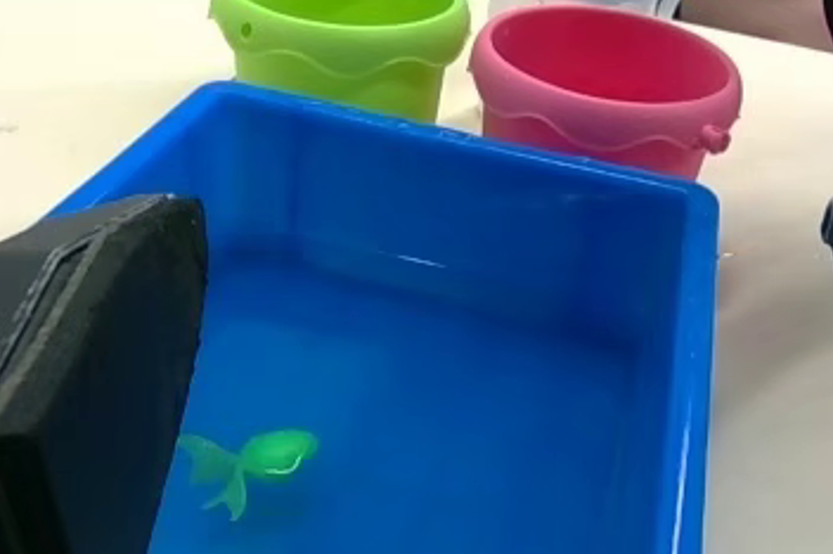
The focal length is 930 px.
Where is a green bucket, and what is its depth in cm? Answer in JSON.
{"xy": [367, 34], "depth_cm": 37.1}
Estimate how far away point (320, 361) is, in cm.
32.7
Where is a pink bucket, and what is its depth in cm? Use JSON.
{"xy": [621, 58], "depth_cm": 41.3}
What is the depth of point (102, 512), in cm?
6.9
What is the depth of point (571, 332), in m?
0.349
